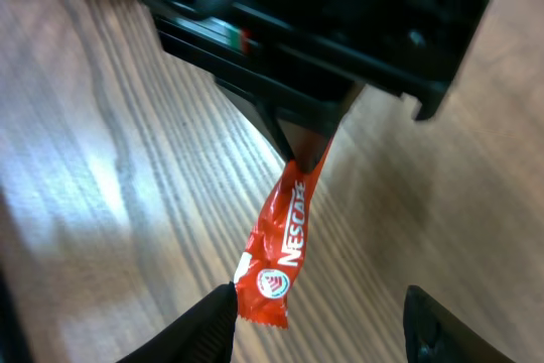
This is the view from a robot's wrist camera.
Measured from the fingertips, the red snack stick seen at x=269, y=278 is six centimetres away.
